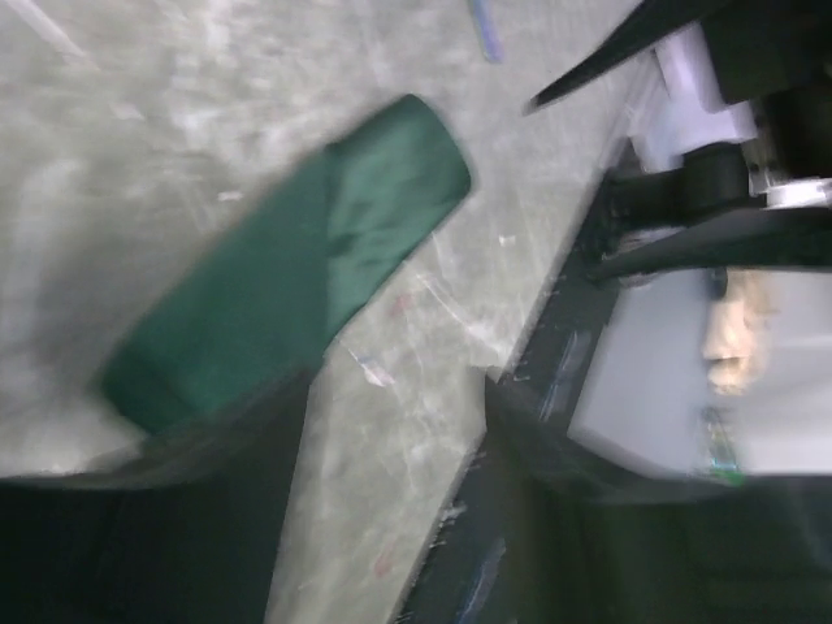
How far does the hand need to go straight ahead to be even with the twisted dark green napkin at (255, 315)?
approx. 7.0 centimetres
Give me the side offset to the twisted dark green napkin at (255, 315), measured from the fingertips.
left by 7.0 centimetres
